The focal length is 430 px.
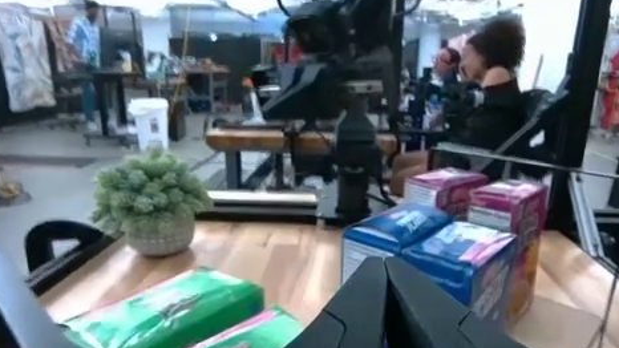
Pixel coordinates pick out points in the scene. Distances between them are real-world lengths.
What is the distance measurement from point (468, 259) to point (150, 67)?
18.349 feet

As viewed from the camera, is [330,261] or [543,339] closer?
[543,339]

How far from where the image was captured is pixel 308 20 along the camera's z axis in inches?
18.08

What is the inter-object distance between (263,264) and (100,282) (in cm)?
20.4

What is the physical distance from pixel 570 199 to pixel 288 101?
21.17 inches

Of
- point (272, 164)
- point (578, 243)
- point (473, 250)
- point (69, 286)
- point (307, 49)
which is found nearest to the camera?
point (473, 250)

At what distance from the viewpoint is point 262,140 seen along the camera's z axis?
1.771 m

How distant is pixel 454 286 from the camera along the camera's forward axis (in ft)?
0.712

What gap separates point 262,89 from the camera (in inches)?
20.74

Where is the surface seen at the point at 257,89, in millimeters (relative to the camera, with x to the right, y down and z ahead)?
(-63, -103, 545)

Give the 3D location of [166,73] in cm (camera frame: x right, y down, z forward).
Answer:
(-166.8, -117.4, 532.9)

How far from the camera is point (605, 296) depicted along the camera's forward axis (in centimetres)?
49.3

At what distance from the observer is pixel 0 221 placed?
3.334m

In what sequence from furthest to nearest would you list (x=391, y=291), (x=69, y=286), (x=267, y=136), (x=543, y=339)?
(x=267, y=136) → (x=69, y=286) → (x=543, y=339) → (x=391, y=291)

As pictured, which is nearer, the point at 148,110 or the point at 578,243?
the point at 578,243

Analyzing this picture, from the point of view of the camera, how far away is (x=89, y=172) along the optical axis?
15.206 feet

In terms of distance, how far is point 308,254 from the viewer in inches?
24.87

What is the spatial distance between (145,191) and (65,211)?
3392 millimetres

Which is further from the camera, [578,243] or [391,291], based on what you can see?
[578,243]

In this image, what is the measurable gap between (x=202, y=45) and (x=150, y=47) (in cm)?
58.4

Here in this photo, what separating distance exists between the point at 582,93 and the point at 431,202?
17.85 inches

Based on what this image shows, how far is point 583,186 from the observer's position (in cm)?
67.2

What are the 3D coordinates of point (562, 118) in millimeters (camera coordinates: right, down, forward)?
(411, -90, 668)
